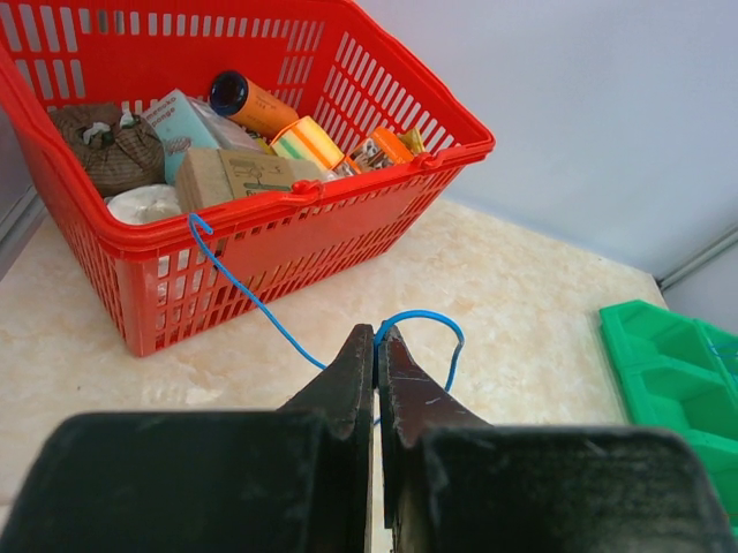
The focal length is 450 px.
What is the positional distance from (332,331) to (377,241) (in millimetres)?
135

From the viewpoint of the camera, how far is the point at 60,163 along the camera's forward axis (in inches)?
10.87

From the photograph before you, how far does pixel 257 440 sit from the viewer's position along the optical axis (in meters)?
0.033

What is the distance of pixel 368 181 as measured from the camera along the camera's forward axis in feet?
1.311

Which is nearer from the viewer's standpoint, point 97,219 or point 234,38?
point 97,219

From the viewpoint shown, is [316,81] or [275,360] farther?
[316,81]

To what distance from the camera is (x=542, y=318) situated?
76.7cm

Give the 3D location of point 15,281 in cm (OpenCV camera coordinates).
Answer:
(-36.6, 0.5, 45.4)

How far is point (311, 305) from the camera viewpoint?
0.587 metres

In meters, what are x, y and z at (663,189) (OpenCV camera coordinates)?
(0.559, -0.170, 0.863)

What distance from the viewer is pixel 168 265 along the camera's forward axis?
33.1 centimetres

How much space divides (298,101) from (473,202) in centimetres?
38.9

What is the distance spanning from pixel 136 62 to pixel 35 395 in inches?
14.02

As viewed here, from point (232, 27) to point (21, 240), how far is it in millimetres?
341

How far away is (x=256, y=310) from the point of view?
54.9 centimetres

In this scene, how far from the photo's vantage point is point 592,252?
97.4cm

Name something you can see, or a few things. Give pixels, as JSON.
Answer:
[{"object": "thin blue wire", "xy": [248, 294]}]

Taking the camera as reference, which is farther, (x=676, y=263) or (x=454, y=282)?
(x=676, y=263)
